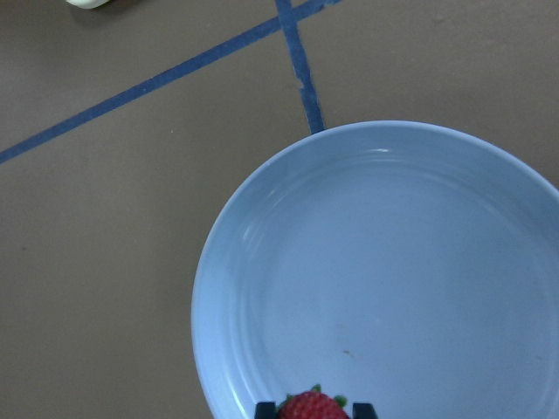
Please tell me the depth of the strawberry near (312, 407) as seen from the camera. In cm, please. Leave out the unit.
13.9
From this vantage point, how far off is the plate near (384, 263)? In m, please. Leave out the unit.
0.214
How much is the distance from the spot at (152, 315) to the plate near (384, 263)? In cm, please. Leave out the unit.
15.9
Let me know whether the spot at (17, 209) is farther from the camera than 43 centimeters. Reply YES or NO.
NO
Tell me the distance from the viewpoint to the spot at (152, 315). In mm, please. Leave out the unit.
272
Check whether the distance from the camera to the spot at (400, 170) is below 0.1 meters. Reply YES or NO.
NO
